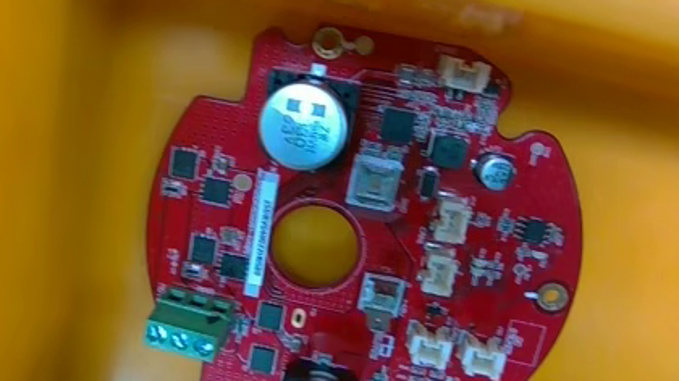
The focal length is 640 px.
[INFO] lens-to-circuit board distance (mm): 132
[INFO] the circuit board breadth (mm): 91
